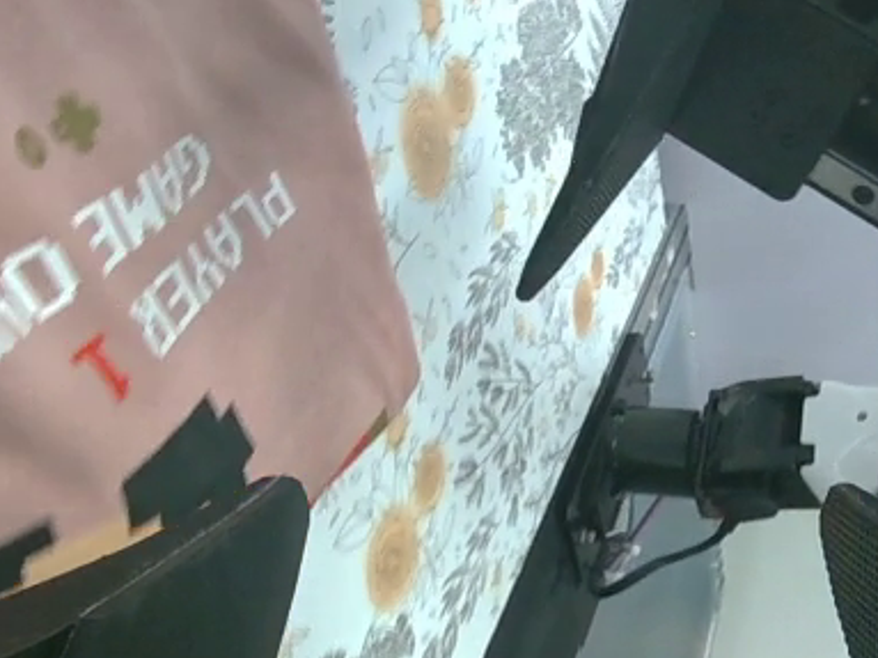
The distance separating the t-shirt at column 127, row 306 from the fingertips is 11.0 centimeters.
